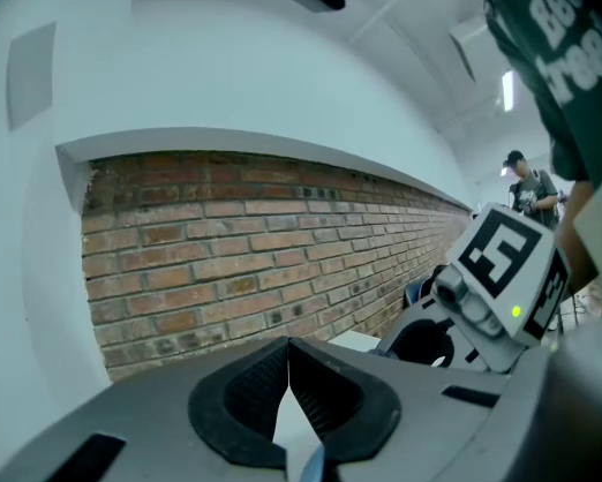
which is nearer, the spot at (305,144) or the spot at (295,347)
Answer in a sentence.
Comparing the spot at (305,144) with the spot at (295,347), the nearer to the camera is the spot at (295,347).
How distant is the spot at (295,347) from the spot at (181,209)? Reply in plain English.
Straight-line distance, the spot at (181,209) to the spot at (295,347): 49.2 cm.
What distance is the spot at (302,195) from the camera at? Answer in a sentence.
The distance between the lens and the spot at (302,195) is 65.9 cm.
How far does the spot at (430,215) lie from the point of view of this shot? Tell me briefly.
The spot at (430,215) is at a depth of 142.8 cm.
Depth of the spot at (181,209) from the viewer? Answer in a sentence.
The z-distance from the camera to the spot at (181,209) is 42.1 cm.
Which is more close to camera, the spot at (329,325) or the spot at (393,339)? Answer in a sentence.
The spot at (329,325) and the spot at (393,339) differ in depth, and the closer of them is the spot at (393,339).
